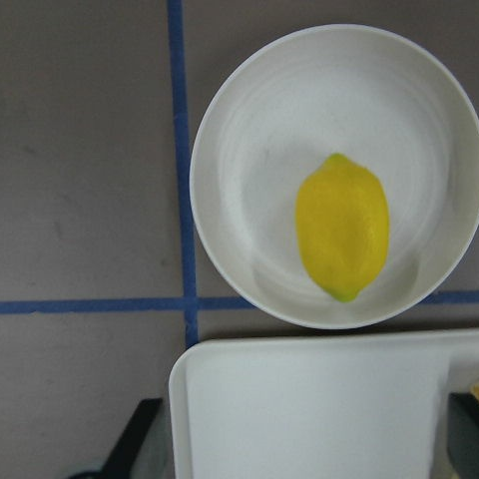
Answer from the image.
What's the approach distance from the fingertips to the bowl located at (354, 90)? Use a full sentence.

In the gripper's forward direction, the gap from the tips to the bowl located at (354, 90) measures 17.2 cm.

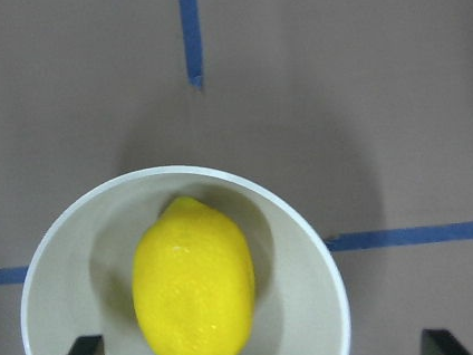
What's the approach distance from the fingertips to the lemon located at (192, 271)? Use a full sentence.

In the gripper's forward direction, the gap from the tips to the lemon located at (192, 271) measures 7.9 cm.

